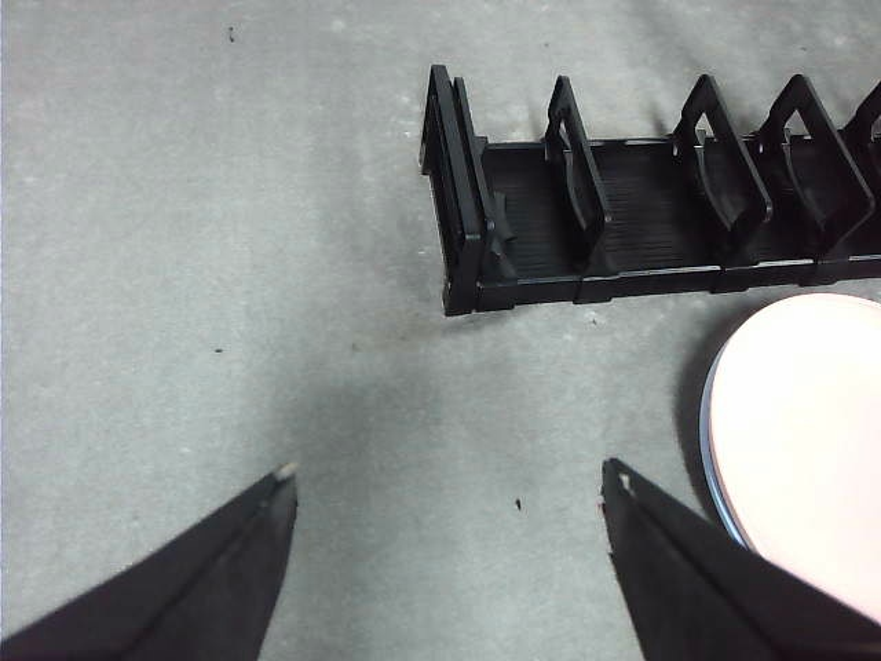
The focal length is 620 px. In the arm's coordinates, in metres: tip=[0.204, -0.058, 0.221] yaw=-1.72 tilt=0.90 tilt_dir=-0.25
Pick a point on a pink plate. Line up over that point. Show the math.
Pink plate: pixel (805, 441)
Where the gripper would land: (406, 613)
Offset right in the image ≈ 0.223 m
Offset up in the image ≈ 0.090 m
Image right, in the arm's axes = (cos(yaw), sin(yaw)) = (cos(-1.72), sin(-1.72)) = (-0.149, -0.989)
Image up, in the arm's axes = (-sin(yaw), cos(yaw)) = (0.989, -0.149)
Move = offset right × image right + offset up × image up = 0.223 × (-0.149, -0.989) + 0.090 × (0.989, -0.149) = (0.056, -0.234) m
Target = tip + move = (0.204, -0.058) + (0.056, -0.234) = (0.260, -0.292) m
Distance to move = √(0.056² + (-0.234)²) = 0.241 m
Lined up before the move (within 0.02 m)? 0.241 ≥ 0.02, so no
